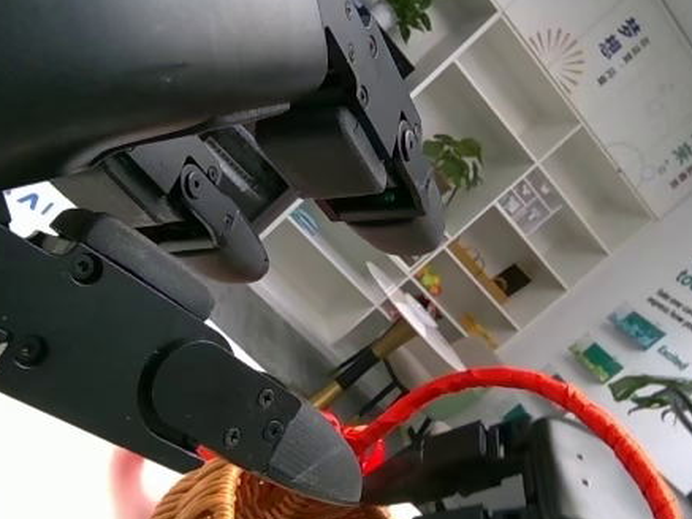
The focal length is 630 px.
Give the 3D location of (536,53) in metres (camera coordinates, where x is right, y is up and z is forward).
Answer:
(0.984, 1.074, 3.295)

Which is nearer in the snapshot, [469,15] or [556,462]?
[556,462]

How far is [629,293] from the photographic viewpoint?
3.46 metres

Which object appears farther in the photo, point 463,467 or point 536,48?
point 536,48

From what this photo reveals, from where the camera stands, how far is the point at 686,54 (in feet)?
11.18

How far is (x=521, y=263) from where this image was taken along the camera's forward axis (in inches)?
154.23

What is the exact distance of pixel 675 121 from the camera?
11.559 ft

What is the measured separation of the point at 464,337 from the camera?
380.9 cm

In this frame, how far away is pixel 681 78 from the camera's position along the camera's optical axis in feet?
11.31

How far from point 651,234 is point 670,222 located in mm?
119

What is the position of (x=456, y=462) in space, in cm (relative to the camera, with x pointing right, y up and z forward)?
(5.3, -9.8, 30.4)

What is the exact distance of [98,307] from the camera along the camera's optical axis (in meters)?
0.09

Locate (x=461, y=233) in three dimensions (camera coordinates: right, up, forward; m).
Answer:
(0.661, 0.150, 3.643)

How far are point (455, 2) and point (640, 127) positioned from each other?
1228mm

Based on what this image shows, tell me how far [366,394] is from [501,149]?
1601 mm

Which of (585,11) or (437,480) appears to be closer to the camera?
(437,480)

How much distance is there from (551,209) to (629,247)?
1.590ft

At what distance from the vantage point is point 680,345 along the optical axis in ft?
9.99

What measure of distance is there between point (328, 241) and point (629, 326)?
1.67m

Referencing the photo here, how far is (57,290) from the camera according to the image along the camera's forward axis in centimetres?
8.5

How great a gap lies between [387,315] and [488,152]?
3.656 ft
